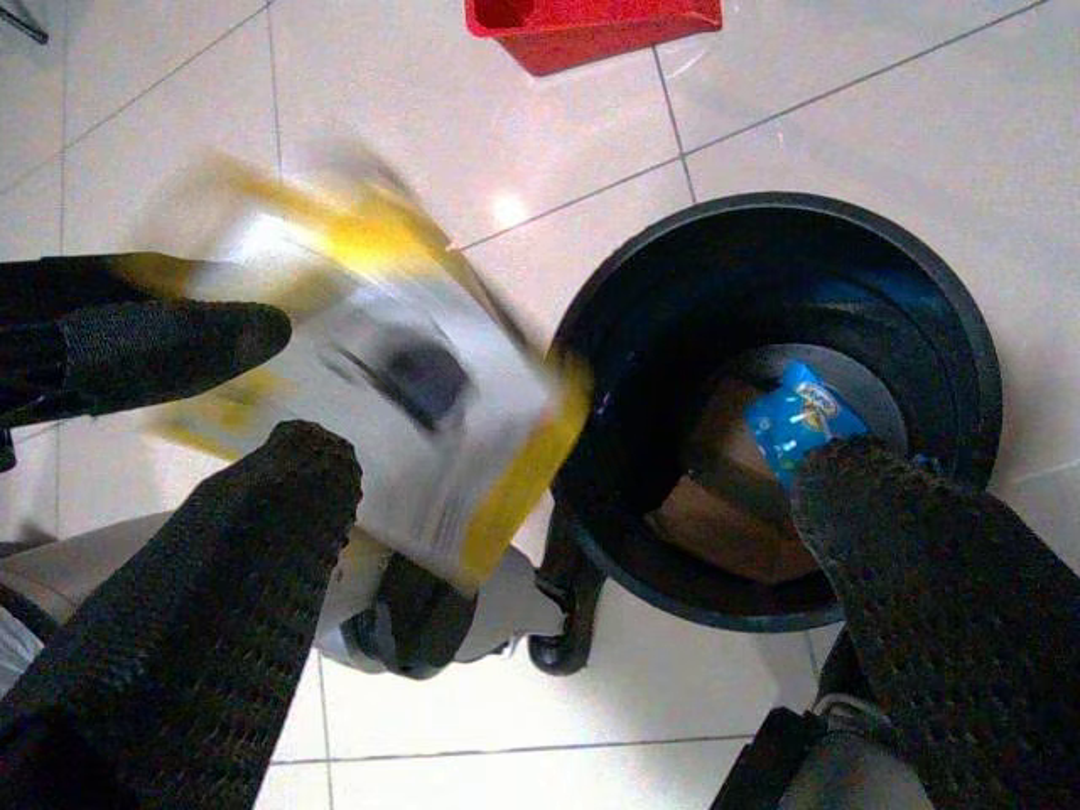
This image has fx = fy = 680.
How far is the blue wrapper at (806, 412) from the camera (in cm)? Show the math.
Real span ~ 7.4 cm
Edge pixels: (759, 447), (832, 394)
Span in pixels = sqrt((832 - 759)**2 + (447 - 394)**2) = 90 px
Distance = focal length * real span / span in pixels = 680 * 7.4 / 90 = 55.9 cm
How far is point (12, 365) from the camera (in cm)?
15.8
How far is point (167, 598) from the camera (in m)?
0.063
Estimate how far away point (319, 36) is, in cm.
94.1
